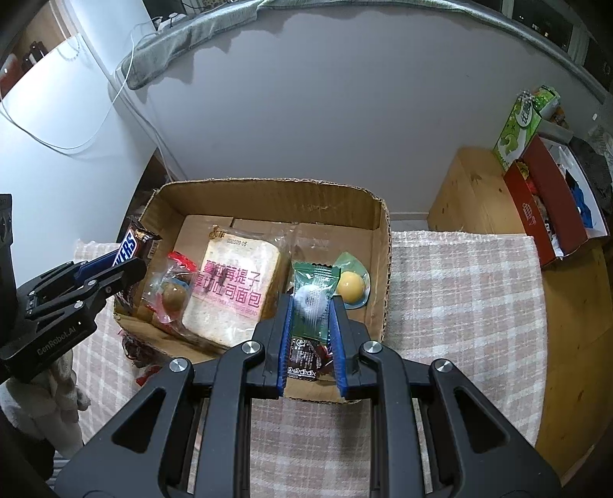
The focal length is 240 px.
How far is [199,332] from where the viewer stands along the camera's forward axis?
189mm

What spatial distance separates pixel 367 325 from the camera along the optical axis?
18.7cm

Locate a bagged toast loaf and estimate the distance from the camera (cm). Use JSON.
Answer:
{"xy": [234, 291], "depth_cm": 19.9}

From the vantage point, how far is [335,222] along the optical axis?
0.796 feet

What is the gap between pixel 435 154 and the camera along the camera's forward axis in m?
0.633

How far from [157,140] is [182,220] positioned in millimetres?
541

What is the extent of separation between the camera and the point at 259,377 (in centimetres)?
6.6

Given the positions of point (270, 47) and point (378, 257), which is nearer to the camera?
point (378, 257)

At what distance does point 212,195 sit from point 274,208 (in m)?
0.073

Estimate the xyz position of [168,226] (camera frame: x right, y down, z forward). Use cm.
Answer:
(-17.7, -2.0, 26.5)

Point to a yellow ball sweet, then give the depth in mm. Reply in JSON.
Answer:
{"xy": [351, 285], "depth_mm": 198}

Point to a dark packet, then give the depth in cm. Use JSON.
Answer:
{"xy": [303, 356], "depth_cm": 18.7}

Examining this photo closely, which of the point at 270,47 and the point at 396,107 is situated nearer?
the point at 270,47

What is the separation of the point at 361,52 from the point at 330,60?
0.073 metres

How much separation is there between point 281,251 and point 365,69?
1.559 feet

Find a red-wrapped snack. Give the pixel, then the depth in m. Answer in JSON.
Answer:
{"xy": [172, 295], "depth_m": 0.204}

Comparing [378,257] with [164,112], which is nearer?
[378,257]

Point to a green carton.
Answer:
(517,130)

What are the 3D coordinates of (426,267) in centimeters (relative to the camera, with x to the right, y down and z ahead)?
(12.1, 2.5, 21.9)

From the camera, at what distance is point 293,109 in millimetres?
540

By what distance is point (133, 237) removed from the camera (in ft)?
0.491

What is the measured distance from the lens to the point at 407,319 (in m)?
0.202

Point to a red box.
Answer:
(552, 202)
